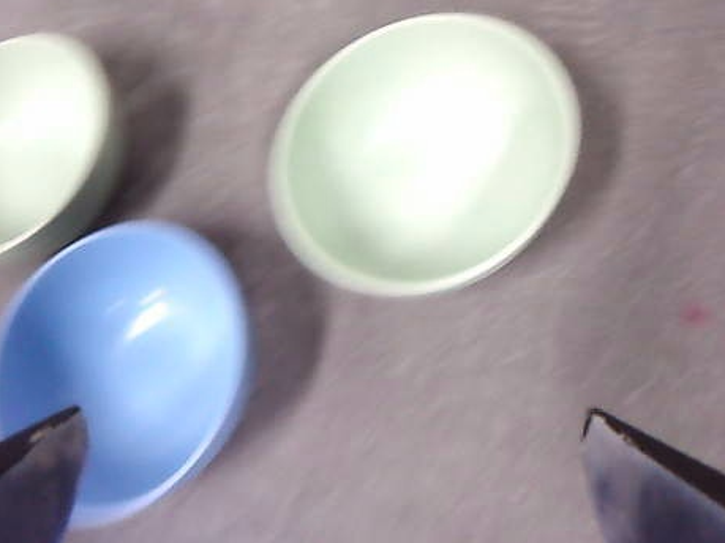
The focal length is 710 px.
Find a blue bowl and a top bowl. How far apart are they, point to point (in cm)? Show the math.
Blue bowl: at (127, 330), depth ≈ 39.5 cm
Top bowl: at (425, 149), depth ≈ 37.3 cm
Offset in the image plane ≈ 18.9 cm
Depth offset = 39.5 − 37.3 = 2.2 cm
Straight-line distance = √(offset in the image plane² + depth offset²) = √(18.9² + 2.2²) = 19.0 cm
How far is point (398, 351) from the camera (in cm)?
35.3
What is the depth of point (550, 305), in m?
0.336
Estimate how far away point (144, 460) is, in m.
0.361
